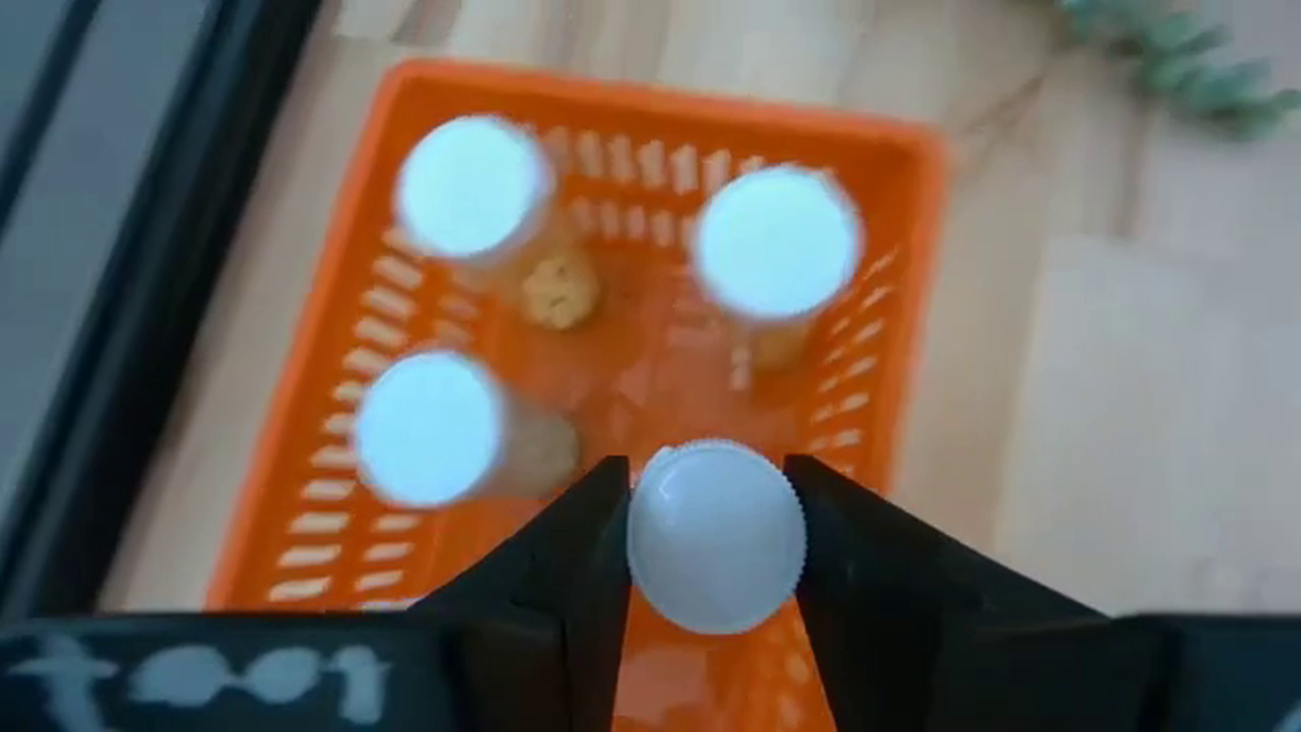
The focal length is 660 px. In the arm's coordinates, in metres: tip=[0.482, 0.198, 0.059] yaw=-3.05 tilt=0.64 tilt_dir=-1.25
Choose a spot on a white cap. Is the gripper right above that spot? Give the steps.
White cap: at (716, 515)
Where the gripper would land: (716, 487)
Offset right in the image ≈ 0.001 m
Offset up in the image ≈ -0.006 m
Image right, in the arm's axes = (cos(yaw), sin(yaw)) = (cos(-3.05), sin(-3.05)) = (-0.996, -0.091)
Image up, in the arm's axes = (-sin(yaw), cos(yaw)) = (0.091, -0.996)
Move = offset right × image right + offset up × image up = 0.001 × (-0.996, -0.091) + (-0.006) × (0.091, -0.996) = (-0.002, 0.006) m
Goal = tip + move = (0.482, 0.198) + (-0.002, 0.006) = (0.480, 0.204) m
Distance to move = √((-0.002)² + 0.006²) = 0.006 m
Lined up (within 0.02 m)? 0.006 < 0.02, so yes
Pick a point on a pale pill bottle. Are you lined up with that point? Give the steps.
Pale pill bottle: at (480, 214)
Where the gripper would land: (716, 487)
Offset right in the image ≈ -0.038 m
Offset up in the image ≈ 0.045 m
Image right, in the arm's axes = (cos(yaw), sin(yaw)) = (cos(-3.05), sin(-3.05)) = (-0.996, -0.091)
Image up, in the arm's axes = (-sin(yaw), cos(yaw)) = (0.091, -0.996)
Move = offset right × image right + offset up × image up = -0.038 × (-0.996, -0.091) + 0.045 × (0.091, -0.996) = (0.042, -0.041) m
Goal = tip + move = (0.482, 0.198) + (0.042, -0.041) = (0.524, 0.157) m
Distance to move = √(0.042² + (-0.041)²) = 0.059 m
Lined up (within 0.02 m)? 0.059 ≥ 0.02, so no
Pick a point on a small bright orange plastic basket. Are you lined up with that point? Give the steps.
Small bright orange plastic basket: at (328, 550)
Where the gripper would land: (716, 487)
Offset right in the image ≈ -0.080 m
Offset up in the image ≈ -0.010 m
Image right, in the arm's axes = (cos(yaw), sin(yaw)) = (cos(-3.05), sin(-3.05)) = (-0.996, -0.091)
Image up, in the arm's axes = (-sin(yaw), cos(yaw)) = (0.091, -0.996)
Move = offset right × image right + offset up × image up = -0.080 × (-0.996, -0.091) + (-0.010) × (0.091, -0.996) = (0.079, 0.017) m
Goal = tip + move = (0.482, 0.198) + (0.079, 0.017) = (0.561, 0.215) m
Distance to move = √(0.079² + 0.017²) = 0.081 m
Lined up (within 0.02 m)? 0.081 ≥ 0.02, so no
